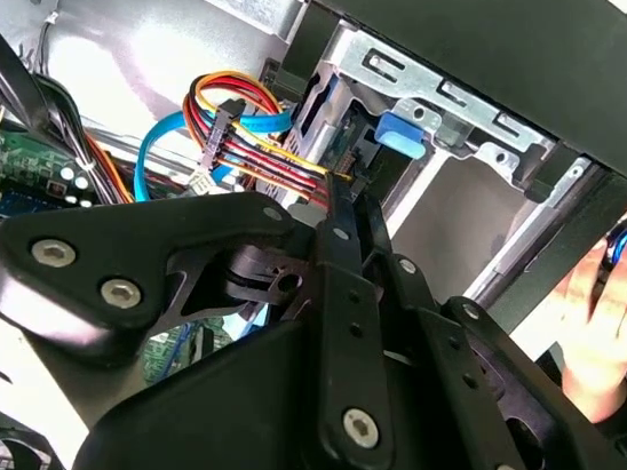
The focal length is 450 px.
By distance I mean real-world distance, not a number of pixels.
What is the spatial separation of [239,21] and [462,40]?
0.604ft

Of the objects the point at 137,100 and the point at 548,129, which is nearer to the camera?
the point at 548,129

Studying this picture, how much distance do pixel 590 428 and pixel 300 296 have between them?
66 mm

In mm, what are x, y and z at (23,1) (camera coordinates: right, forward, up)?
(-128, 198, 103)

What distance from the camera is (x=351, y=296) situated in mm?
94

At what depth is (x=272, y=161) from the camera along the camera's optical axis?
0.501 ft

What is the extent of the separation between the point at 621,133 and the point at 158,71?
0.244 meters

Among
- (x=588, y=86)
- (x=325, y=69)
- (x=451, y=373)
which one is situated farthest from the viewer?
(x=325, y=69)

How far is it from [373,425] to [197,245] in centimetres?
4.8

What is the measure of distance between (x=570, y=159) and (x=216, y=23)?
20.9cm

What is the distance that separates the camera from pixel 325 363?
7.3 centimetres

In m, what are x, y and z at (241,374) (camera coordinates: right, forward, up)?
(-0.012, 0.073, -0.022)

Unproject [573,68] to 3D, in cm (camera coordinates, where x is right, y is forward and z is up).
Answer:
(7.4, 12.8, 4.7)

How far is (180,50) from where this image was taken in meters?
0.271

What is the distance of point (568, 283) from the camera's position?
39.3 cm

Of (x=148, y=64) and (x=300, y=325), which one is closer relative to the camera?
(x=300, y=325)

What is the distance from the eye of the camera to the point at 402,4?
11.4cm

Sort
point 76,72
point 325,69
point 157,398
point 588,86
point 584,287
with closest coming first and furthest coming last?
point 157,398 < point 588,86 < point 325,69 < point 76,72 < point 584,287

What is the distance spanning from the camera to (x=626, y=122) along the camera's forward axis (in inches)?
5.46

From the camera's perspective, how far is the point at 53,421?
6.7 centimetres

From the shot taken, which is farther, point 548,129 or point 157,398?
point 548,129

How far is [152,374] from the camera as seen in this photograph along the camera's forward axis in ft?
1.297

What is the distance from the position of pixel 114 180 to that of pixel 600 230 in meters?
0.222
